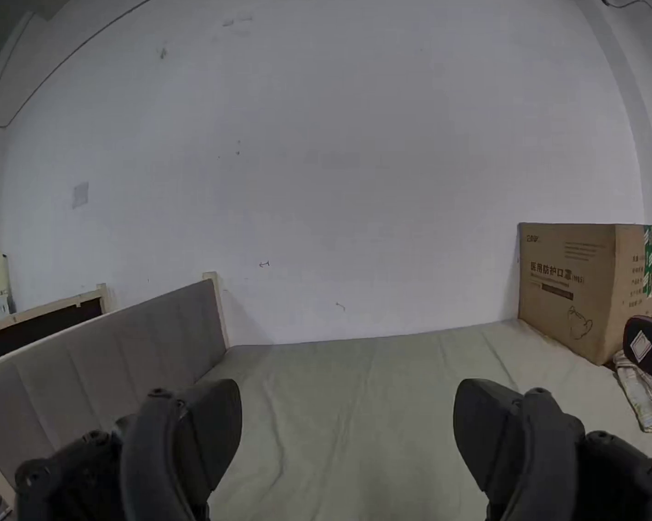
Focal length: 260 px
Input: What depth does the camera see the spot at pixel x=377, y=186 at?
(1) 110.9cm
(2) 224.2cm
Output: 1
Input: Depth estimate for the spot at pixel x=377, y=360, please.
(1) 93.9cm
(2) 44.3cm
Output: 1
Input: Estimate depth: the spot at pixel x=444, y=353.
(1) 89.9cm
(2) 499.4cm
(3) 281.9cm
(4) 159.2cm
Output: 1
Input: Please verify whether the lens is less than 50cm from the spot at pixel x=328, y=323.
(1) No
(2) Yes
Output: 1
Input: Could you tell me how far apart the spot at pixel x=390, y=488 and the spot at pixel x=444, y=353 really are?
(1) 29.9cm
(2) 63.5cm
Output: 2
